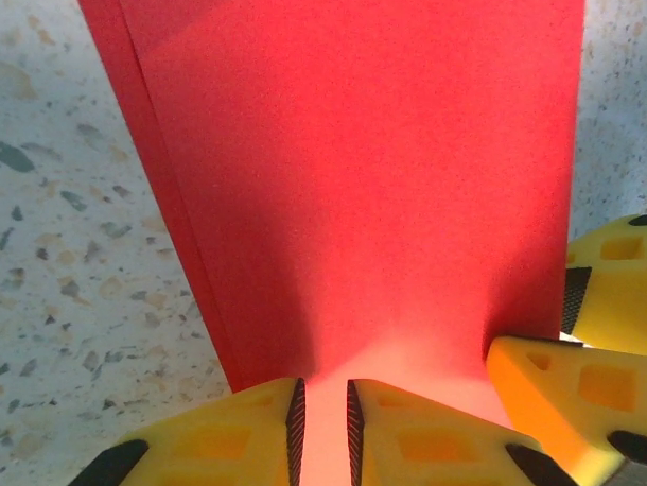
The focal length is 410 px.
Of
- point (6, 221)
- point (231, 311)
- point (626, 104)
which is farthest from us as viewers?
point (626, 104)

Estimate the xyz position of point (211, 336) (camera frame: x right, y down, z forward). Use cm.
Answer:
(-2.3, 1.9, 8.3)

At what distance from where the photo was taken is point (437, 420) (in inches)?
2.73

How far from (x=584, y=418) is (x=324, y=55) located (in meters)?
0.09

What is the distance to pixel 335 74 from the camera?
0.08m

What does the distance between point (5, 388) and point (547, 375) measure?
0.11 meters

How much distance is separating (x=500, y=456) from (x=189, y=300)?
0.06m

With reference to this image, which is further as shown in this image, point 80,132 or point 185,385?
point 185,385

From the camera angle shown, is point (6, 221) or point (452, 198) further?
point (452, 198)

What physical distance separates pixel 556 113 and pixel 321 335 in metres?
0.08

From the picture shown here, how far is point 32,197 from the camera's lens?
61 mm

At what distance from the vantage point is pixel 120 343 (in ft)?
0.24

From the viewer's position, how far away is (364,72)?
0.261ft

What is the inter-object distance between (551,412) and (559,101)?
2.88 inches

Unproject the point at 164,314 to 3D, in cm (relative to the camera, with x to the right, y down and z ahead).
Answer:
(-3.0, 1.3, 7.6)

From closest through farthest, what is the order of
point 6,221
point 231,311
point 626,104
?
point 6,221, point 231,311, point 626,104

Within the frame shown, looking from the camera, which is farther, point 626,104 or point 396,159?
point 626,104

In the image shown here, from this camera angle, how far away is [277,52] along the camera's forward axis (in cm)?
7.1

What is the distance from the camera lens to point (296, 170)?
7.9 centimetres

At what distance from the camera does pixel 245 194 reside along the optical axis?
76 millimetres

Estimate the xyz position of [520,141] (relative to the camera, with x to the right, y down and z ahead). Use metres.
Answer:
(0.047, -0.024, 0.099)

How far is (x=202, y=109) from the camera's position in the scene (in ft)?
0.22

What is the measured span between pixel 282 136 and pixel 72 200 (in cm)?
3.6
